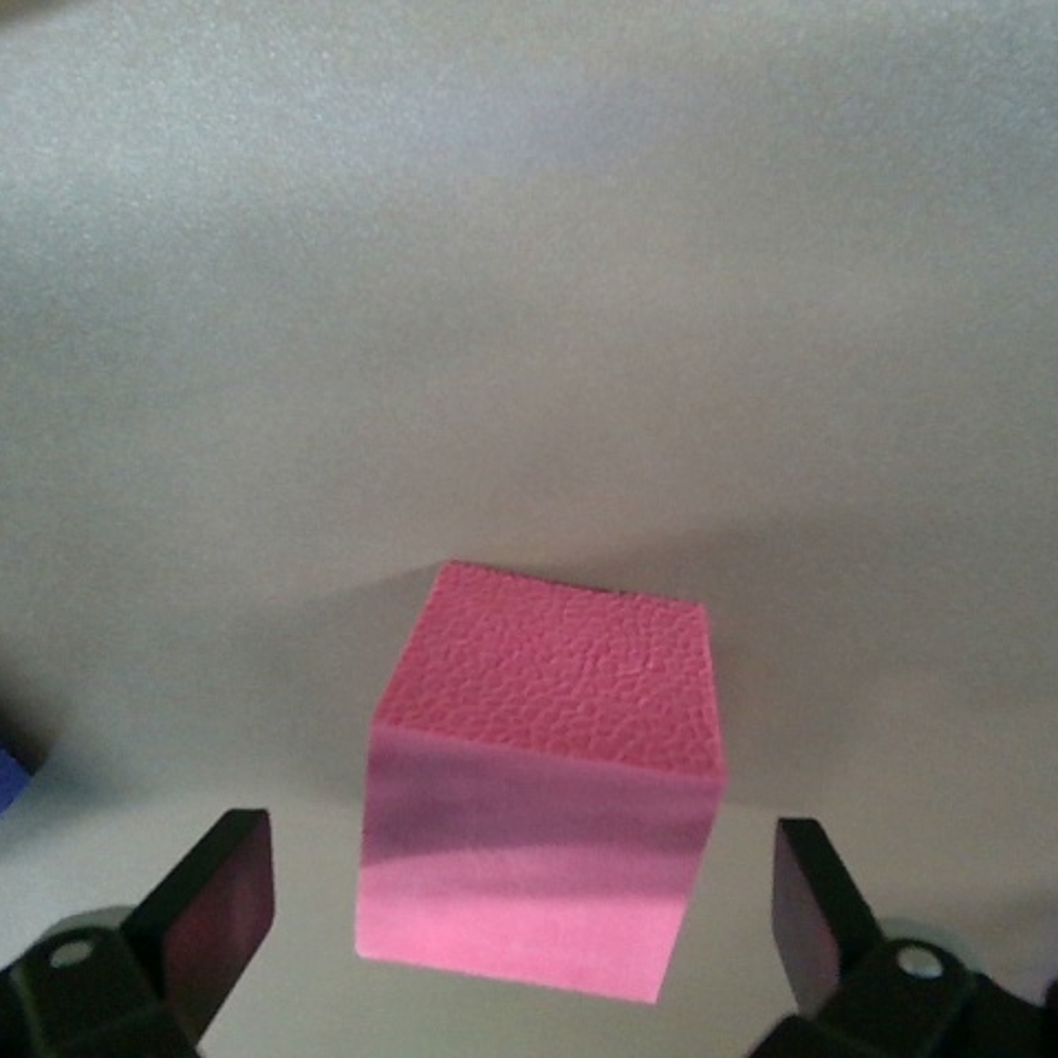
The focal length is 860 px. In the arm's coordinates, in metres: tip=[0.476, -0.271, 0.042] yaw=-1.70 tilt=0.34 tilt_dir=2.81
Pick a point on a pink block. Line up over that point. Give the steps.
Pink block: at (545, 785)
Going straight down, the gripper lands at: (524, 861)
Offset right in the picture: about 0.006 m
Offset up in the picture: about 0.026 m
Picture right, in the arm's axes = (cos(yaw), sin(yaw)) = (cos(-1.70), sin(-1.70)) = (-0.129, -0.992)
Picture up, in the arm's axes = (-sin(yaw), cos(yaw)) = (0.992, -0.129)
Move = offset right * picture right + offset up * picture up = 0.006 * (-0.129, -0.992) + 0.026 * (0.992, -0.129) = (0.025, -0.009) m
Target = tip + move = (0.476, -0.271) + (0.025, -0.009) = (0.501, -0.280) m
Distance to move = sqrt(0.025^2 + (-0.009)^2) = 0.027 m
Lined up before the move (within 0.02 m)? 0.027 >= 0.02, so no
